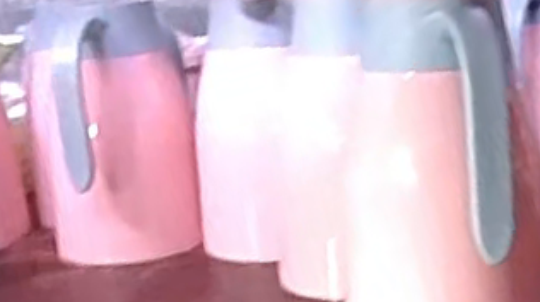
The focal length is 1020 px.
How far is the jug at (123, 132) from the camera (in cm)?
90.1
